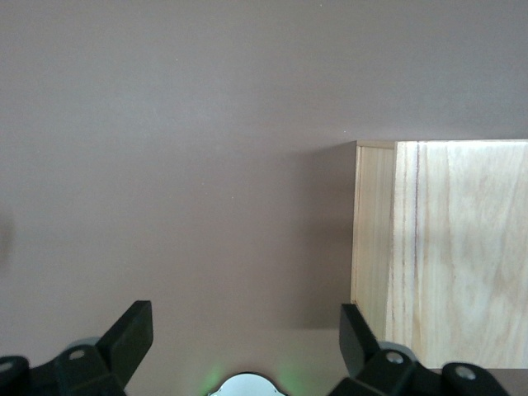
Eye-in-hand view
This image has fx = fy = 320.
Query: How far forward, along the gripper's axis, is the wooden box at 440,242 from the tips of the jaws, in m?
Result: The fingertips would draw level with the wooden box at 440,242 after a forward move of 0.284 meters.
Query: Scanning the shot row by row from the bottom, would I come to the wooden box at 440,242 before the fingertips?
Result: No.
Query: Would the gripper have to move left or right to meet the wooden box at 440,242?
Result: The lateral correction needed for the wooden box at 440,242 is to the right.
